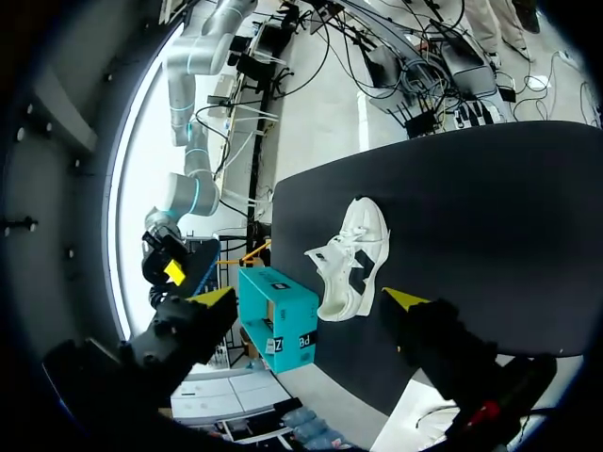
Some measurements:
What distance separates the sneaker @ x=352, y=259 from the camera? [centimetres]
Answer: 38.3
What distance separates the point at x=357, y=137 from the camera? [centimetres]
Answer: 152.5
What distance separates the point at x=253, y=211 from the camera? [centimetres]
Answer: 343.8
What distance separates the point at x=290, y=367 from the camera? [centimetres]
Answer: 53.3
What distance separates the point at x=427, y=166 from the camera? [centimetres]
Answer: 33.1
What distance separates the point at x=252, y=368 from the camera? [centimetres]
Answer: 251.1
